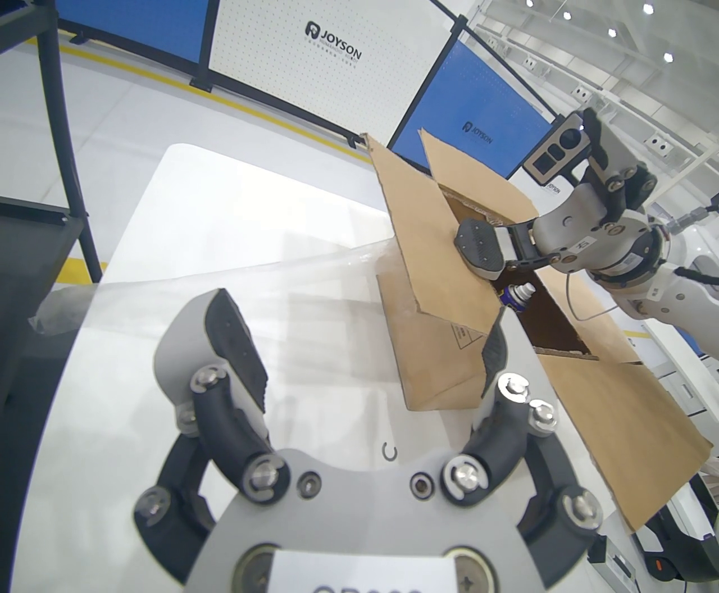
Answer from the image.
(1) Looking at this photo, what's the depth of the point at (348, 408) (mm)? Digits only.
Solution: 284
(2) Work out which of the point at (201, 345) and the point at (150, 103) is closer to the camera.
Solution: point at (201, 345)
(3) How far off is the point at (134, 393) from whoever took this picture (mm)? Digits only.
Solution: 200
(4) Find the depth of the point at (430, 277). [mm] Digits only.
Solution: 181
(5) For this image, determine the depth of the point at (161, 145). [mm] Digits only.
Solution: 1256
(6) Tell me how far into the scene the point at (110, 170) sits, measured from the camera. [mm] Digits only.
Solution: 1030
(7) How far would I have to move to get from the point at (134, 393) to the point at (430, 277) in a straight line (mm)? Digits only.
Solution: 242
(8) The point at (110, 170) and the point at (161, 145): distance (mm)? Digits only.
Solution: 324
